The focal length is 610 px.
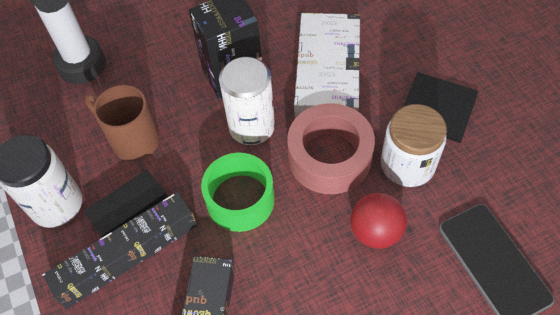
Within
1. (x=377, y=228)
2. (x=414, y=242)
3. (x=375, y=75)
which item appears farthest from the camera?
(x=375, y=75)

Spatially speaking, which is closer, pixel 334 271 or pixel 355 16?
pixel 334 271

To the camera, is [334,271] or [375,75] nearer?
[334,271]

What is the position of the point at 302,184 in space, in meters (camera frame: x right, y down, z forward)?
(0.030, 0.037, 0.837)

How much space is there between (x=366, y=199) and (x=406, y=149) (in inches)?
3.08

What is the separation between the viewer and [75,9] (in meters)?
1.02

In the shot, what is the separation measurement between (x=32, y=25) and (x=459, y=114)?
0.69 m

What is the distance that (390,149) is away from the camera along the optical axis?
2.549ft

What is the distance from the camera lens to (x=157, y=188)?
814mm

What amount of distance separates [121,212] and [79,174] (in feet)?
0.35

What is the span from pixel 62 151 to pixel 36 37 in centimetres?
23.1

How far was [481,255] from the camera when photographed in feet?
2.52

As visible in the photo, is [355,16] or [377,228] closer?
[377,228]

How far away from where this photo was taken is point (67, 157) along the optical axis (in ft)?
2.86

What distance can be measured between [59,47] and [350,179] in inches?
18.13

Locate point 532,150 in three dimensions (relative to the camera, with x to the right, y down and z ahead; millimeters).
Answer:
(349, -9, 850)

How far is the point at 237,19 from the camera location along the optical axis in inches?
32.18

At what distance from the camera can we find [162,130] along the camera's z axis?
890 mm

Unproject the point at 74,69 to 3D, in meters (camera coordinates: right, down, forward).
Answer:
(-0.304, -0.131, 0.909)

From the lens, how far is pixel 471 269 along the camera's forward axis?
2.494ft

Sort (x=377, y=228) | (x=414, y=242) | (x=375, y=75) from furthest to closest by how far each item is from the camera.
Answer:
(x=375, y=75)
(x=414, y=242)
(x=377, y=228)

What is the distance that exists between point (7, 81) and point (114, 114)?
213 mm

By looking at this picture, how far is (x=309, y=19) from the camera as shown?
94.0 centimetres
